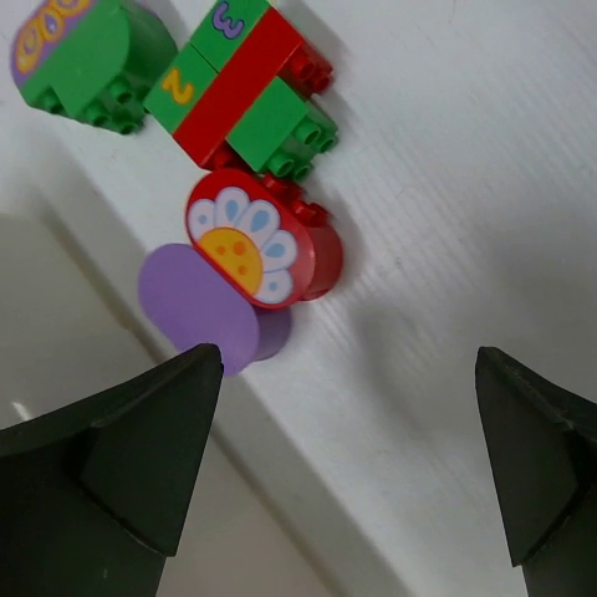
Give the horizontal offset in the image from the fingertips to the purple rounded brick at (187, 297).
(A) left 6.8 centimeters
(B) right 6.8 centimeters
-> A
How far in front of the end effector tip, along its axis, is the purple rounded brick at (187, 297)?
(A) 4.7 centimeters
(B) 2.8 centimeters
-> A
